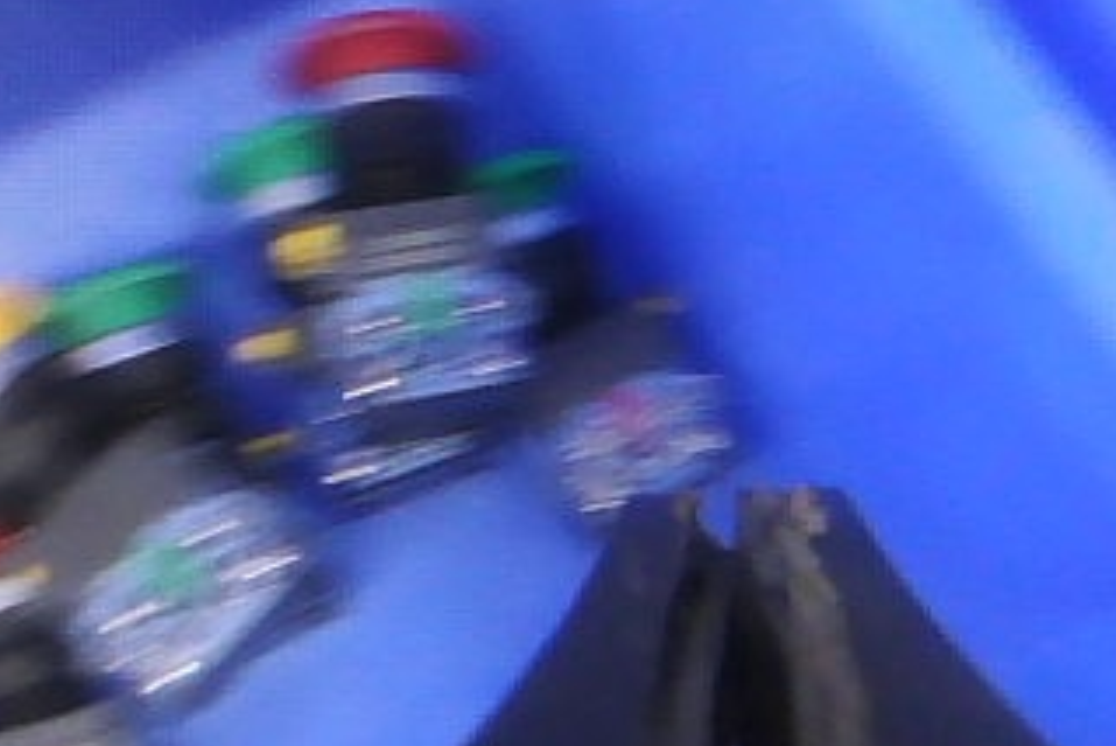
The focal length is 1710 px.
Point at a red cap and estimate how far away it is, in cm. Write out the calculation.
Pixel: (362, 43)
Endpoints: (289, 59), (466, 33)
Apparent size = sqrt((466 - 289)**2 + (59 - 33)**2) = 179 px
Physical size ~ 3.5 cm
Distance from the camera = focal length * physical size / apparent size = 1710 * 3.5 / 179 = 33.4 cm
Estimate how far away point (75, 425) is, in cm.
29.8
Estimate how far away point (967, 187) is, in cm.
23.4
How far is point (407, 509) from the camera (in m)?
0.354
